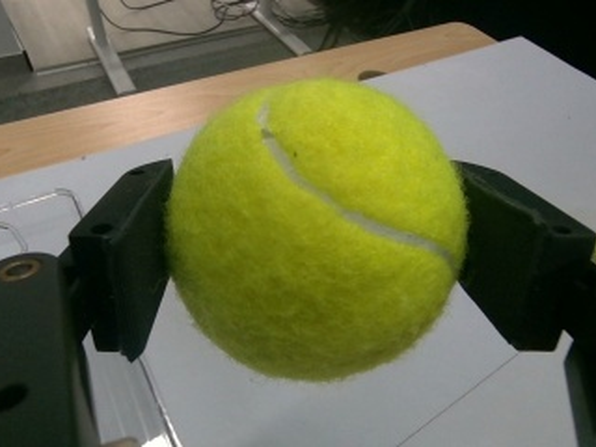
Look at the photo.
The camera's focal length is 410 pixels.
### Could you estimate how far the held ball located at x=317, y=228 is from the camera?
7.4 centimeters

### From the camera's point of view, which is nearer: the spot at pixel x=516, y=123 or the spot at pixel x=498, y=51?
the spot at pixel x=516, y=123

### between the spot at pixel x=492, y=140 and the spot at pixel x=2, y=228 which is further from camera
the spot at pixel x=492, y=140

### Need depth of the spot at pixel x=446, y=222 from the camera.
8.4 centimeters

